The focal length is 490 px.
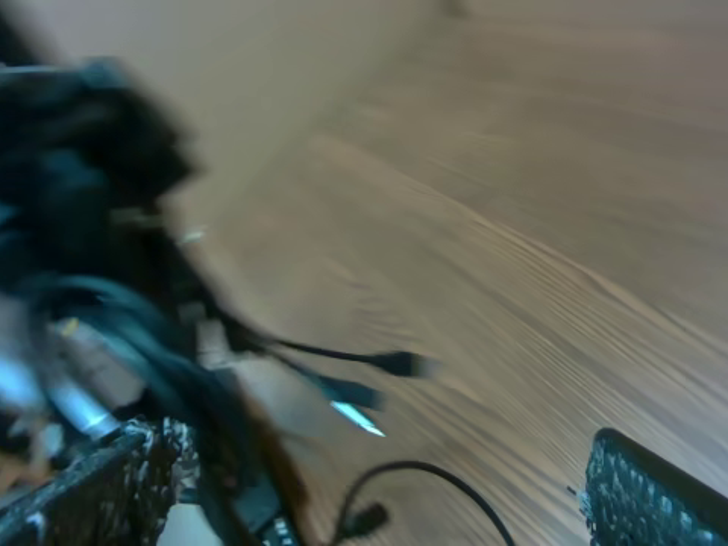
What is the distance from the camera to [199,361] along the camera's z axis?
7.32 inches

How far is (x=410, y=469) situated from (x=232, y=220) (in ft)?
2.08

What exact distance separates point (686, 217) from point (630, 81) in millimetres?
258

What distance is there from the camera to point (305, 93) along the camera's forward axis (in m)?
0.98

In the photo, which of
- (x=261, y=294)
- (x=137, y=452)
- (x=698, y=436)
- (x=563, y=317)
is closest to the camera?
(x=137, y=452)

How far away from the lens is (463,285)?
1.777 feet

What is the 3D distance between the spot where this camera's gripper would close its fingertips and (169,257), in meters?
0.14

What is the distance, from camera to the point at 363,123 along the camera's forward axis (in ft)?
3.02

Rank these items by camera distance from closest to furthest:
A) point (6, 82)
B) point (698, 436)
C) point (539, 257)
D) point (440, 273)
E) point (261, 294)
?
point (6, 82)
point (698, 436)
point (539, 257)
point (440, 273)
point (261, 294)

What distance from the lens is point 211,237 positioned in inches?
36.71

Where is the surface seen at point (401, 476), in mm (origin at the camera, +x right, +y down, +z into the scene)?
(34, 182, 437)

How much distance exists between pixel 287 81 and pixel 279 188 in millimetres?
215

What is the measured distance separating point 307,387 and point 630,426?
334 mm

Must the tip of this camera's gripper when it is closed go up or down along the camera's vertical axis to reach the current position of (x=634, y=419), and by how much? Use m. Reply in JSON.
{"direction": "down", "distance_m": 0.078}

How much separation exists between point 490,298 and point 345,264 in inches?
9.09

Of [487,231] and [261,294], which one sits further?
[261,294]

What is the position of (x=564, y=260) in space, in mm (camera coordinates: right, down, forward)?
(205, -13, 492)

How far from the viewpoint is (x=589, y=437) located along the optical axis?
0.38m

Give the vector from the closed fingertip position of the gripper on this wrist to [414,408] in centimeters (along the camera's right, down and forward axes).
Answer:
(4.5, 9.7, 37.9)

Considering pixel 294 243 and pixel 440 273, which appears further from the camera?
pixel 294 243

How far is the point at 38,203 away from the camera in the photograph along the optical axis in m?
0.16

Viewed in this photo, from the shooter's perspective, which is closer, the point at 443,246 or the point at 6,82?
the point at 6,82

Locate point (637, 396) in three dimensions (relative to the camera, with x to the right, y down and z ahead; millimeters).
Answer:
(216, 97, 375)

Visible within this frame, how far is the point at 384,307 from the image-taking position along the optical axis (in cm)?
58.5

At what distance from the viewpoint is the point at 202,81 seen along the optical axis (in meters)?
0.88

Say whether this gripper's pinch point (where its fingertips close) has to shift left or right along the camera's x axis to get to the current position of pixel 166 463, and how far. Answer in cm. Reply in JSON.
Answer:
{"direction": "left", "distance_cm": 3.9}
